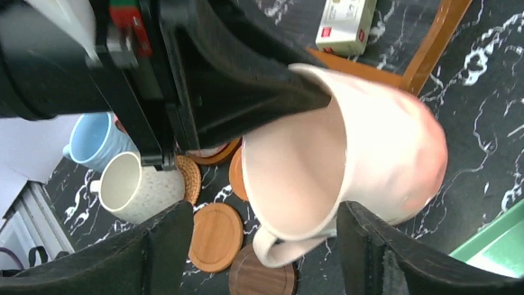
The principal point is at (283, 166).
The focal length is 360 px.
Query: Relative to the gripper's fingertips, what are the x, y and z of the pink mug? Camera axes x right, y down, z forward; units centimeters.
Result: 4.6, -2.4, 0.3
